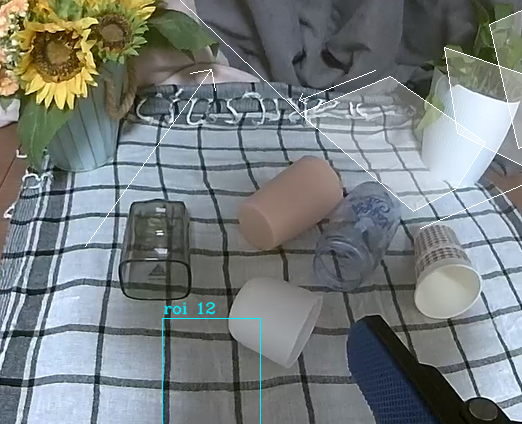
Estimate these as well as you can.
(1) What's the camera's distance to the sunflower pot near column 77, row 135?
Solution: approximately 0.497 metres
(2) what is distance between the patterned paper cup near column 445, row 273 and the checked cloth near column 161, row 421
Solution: approximately 0.293 metres
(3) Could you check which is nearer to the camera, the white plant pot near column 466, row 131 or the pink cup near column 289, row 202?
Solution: the pink cup
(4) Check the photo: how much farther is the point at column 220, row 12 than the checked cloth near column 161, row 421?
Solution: approximately 0.323 metres
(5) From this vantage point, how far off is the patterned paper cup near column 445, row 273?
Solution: approximately 0.395 metres
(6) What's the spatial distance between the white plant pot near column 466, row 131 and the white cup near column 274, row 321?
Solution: approximately 0.404 metres
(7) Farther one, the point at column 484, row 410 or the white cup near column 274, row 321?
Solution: the white cup near column 274, row 321
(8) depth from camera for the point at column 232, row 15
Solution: approximately 0.635 metres
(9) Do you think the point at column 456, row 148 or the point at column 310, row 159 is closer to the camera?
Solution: the point at column 310, row 159
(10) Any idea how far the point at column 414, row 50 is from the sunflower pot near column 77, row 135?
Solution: approximately 0.579 metres
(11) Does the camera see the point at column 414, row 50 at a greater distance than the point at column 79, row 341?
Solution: yes
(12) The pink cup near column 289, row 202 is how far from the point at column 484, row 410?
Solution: approximately 0.387 metres
